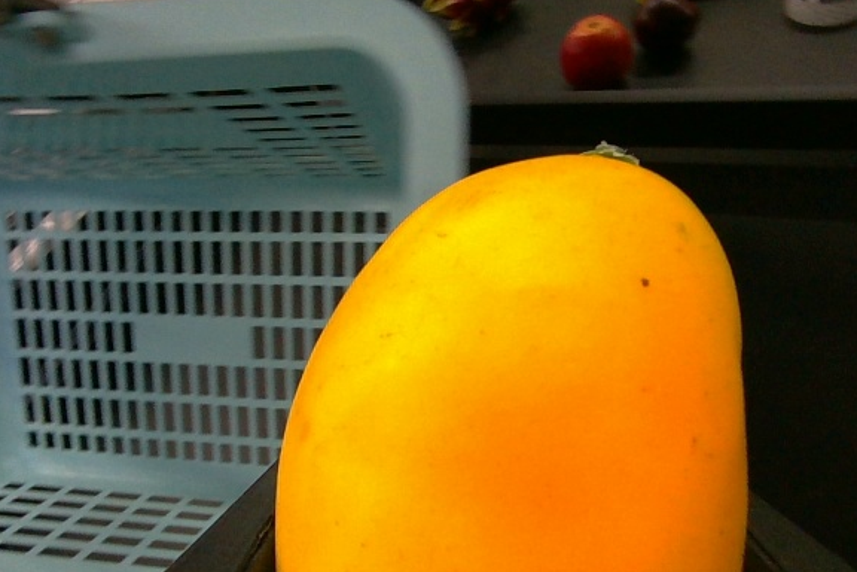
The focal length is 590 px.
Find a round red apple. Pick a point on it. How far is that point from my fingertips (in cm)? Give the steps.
Where the fingertips would meet: at (470, 457), depth ~ 10.0 cm
Round red apple: at (595, 45), depth ~ 77.9 cm
Forward = object depth - fingertip depth = 77.9 - 10.0 = 67.9 cm
Right of the fingertips ~ 22.0 cm
Down from the fingertips ~ -39.1 cm
Total distance = sqrt(forward**2 + right**2 + down**2) = sqrt(67.9**2 + 22.0**2 + (-39.1)**2) = 81.4 cm
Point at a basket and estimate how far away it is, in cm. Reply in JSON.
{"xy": [200, 250], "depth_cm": 38.3}
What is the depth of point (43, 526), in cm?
36.0
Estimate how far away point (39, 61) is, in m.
0.182
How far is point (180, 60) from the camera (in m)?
0.180
